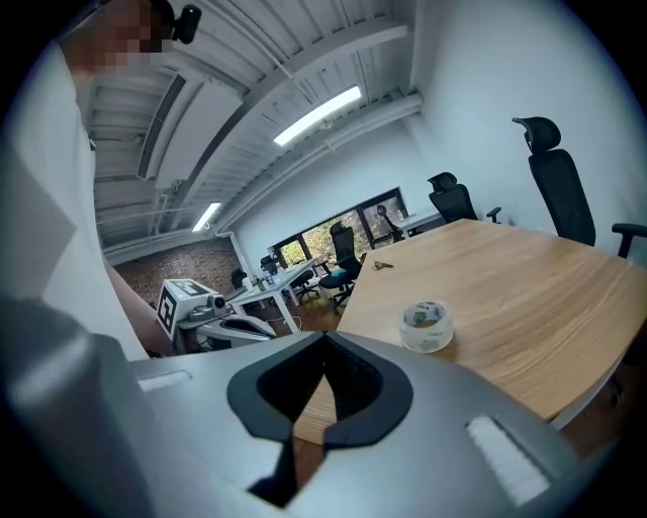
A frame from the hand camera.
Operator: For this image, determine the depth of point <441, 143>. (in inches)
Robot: It's about 62.5 inches away.
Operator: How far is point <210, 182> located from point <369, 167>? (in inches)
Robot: Just about 120.4 inches.
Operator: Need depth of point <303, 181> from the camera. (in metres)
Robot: Close to 3.136 metres.
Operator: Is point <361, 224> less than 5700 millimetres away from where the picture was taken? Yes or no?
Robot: Yes
